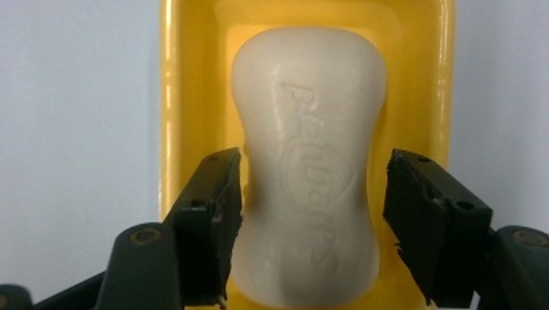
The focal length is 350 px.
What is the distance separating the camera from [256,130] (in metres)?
0.089

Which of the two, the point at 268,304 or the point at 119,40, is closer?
the point at 268,304

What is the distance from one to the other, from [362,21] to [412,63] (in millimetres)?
24

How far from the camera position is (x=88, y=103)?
143 mm

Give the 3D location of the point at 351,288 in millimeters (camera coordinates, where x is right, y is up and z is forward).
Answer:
(20, -35, 90)

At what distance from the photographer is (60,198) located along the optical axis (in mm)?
145

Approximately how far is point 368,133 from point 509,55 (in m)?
0.103

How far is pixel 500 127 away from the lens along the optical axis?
0.148 m

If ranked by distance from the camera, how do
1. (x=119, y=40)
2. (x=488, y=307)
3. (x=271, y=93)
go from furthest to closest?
(x=119, y=40), (x=271, y=93), (x=488, y=307)

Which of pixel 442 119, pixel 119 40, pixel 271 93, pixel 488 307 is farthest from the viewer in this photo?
pixel 119 40

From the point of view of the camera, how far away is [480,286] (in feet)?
0.222

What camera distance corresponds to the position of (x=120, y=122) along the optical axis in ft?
0.472

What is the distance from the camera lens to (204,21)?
0.398 ft

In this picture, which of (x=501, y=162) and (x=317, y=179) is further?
(x=501, y=162)

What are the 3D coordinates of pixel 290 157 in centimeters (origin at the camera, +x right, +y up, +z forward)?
(0.4, -0.1, 8.6)

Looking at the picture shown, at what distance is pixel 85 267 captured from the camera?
0.482 ft

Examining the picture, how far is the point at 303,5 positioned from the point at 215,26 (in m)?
0.032

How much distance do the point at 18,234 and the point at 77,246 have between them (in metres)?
0.025

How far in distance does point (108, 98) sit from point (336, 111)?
102 mm

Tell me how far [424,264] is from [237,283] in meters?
0.057

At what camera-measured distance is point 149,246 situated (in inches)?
2.38

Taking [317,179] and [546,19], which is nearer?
[317,179]

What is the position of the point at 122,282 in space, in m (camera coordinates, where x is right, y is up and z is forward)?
(-0.023, -0.019, 0.052)
